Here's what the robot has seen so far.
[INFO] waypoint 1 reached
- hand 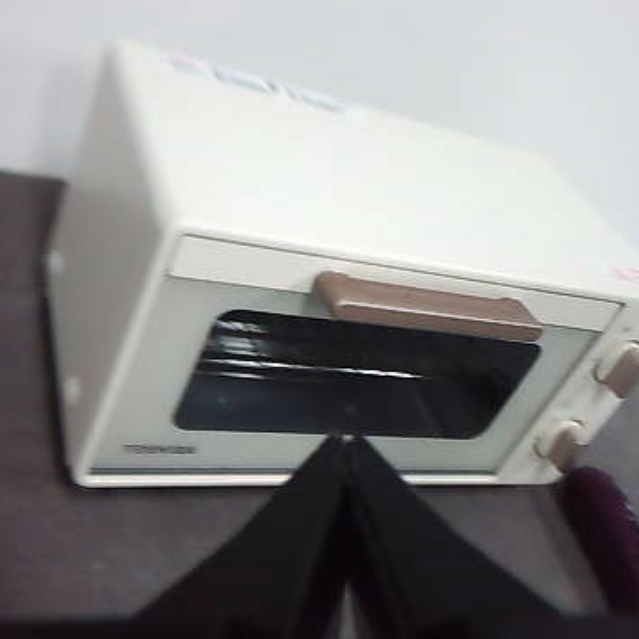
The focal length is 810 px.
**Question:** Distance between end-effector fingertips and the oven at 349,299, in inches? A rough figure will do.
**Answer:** Close to 10 in.

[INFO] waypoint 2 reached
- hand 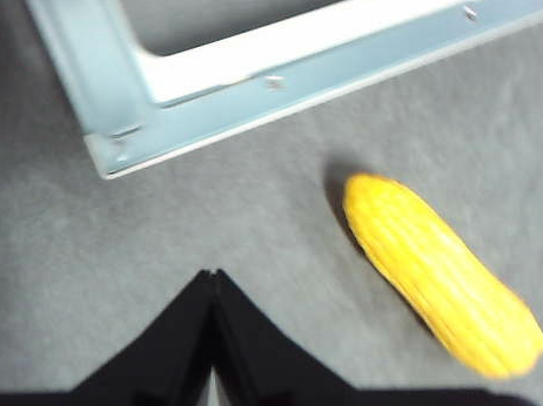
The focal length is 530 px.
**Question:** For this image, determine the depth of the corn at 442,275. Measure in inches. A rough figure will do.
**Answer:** That's 10 in.

